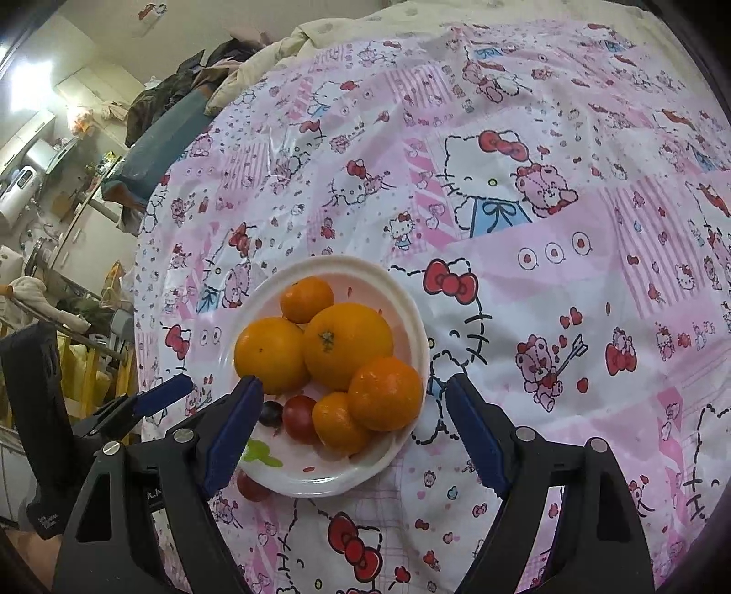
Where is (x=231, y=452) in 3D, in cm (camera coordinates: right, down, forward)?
(-4.0, 4.8, 7.7)

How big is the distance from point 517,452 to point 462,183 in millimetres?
226

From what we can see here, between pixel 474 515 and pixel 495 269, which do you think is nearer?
pixel 474 515

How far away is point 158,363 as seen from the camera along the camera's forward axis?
0.292m

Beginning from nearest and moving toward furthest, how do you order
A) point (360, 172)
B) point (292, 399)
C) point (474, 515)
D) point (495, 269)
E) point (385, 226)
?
point (474, 515), point (495, 269), point (292, 399), point (385, 226), point (360, 172)

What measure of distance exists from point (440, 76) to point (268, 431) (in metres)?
0.474

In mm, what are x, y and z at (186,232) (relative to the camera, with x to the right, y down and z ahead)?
(-281, -120, 403)

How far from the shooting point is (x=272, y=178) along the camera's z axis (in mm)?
387

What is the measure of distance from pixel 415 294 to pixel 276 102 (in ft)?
1.728

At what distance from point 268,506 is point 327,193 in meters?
0.307

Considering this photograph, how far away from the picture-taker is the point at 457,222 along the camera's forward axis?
21.1cm

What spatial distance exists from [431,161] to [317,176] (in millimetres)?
133

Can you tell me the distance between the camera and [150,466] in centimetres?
5.3

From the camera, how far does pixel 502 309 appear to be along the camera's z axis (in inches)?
6.51

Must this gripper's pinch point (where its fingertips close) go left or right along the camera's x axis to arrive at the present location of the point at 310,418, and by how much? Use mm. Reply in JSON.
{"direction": "left", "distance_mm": 32}

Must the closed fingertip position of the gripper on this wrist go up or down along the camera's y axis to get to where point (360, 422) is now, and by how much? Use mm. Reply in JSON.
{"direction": "down", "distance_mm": 33}

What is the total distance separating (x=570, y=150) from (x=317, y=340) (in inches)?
10.42

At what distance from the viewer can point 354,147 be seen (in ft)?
0.985

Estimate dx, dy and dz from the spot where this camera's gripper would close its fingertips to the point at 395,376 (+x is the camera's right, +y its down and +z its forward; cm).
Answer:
(2.1, 0.2, 1.7)

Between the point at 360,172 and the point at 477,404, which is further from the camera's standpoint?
the point at 360,172

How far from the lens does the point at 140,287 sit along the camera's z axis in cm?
39.4

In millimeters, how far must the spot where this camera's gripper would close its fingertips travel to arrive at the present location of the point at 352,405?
34

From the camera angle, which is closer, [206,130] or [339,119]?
[339,119]

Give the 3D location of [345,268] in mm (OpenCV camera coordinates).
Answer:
(-8, -30, 233)

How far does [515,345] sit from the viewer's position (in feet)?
0.510

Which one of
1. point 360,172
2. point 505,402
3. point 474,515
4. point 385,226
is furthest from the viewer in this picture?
point 360,172

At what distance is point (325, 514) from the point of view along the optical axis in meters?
0.168
